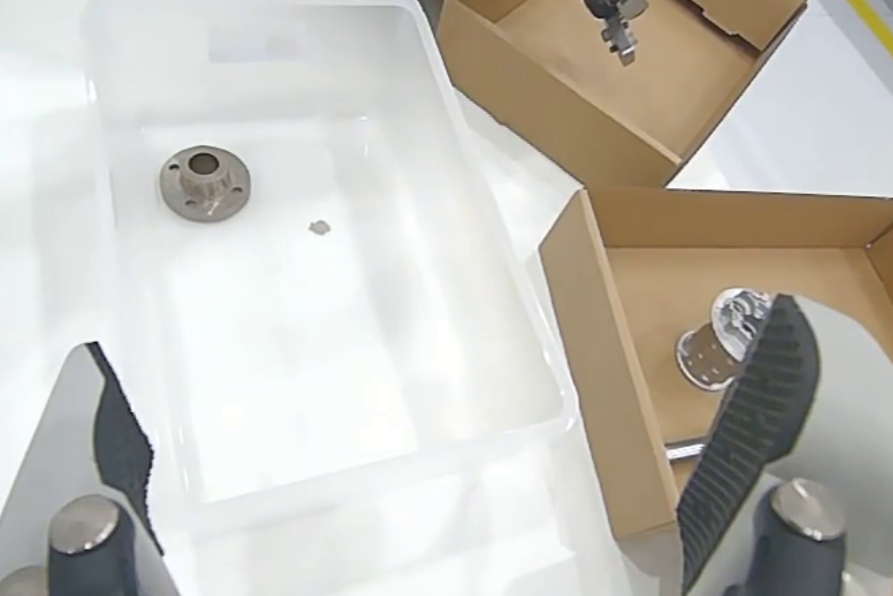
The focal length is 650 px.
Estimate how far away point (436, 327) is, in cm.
39.9
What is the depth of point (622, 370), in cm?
35.1
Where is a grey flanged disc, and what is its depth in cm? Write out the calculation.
Pixel: (207, 186)
Edge pixels: (160, 184), (250, 184)
Size in pixels = 250 - 160 = 90 px
Actual size ≈ 5.2 cm
Depth = focal length · actual size / size in pixels = 650 · 5.2 / 90 = 37.6 cm
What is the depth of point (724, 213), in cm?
47.8
